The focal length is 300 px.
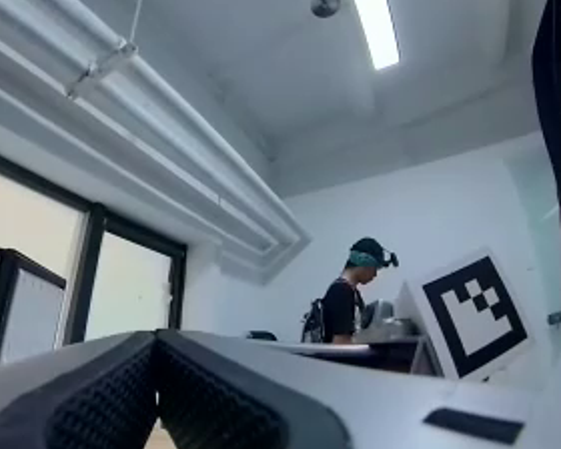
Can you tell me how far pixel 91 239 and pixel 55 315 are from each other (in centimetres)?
78.1

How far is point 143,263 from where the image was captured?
190.2cm

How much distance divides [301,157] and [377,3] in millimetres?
1863

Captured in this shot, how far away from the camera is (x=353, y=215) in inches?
117.86

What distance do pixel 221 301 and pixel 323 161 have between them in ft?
5.84

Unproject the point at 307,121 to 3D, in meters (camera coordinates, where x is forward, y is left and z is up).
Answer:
(3.215, -0.323, 1.062)

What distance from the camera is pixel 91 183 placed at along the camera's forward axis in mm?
1318

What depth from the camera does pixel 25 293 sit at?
58.2 cm

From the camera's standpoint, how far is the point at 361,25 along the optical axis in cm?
175.8

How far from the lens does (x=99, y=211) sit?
60.00 inches

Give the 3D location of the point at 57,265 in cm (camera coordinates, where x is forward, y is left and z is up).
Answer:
(128.9, 112.5, -26.4)

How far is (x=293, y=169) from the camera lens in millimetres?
3348

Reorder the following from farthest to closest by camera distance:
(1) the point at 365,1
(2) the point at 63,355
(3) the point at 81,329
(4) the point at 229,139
1. (4) the point at 229,139
2. (1) the point at 365,1
3. (3) the point at 81,329
4. (2) the point at 63,355

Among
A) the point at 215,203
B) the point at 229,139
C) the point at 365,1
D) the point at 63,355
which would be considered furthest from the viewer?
the point at 229,139

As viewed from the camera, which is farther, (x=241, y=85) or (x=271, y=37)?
(x=241, y=85)

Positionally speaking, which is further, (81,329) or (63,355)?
(81,329)

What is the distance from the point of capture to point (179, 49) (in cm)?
204.6

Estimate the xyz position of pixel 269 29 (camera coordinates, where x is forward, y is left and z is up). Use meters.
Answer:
(2.100, -0.017, 1.470)

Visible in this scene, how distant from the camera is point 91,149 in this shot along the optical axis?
126.1 centimetres

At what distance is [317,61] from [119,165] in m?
1.92

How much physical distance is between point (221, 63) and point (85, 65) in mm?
1623

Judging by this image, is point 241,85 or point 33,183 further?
point 241,85

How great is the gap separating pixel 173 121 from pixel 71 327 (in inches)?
46.07
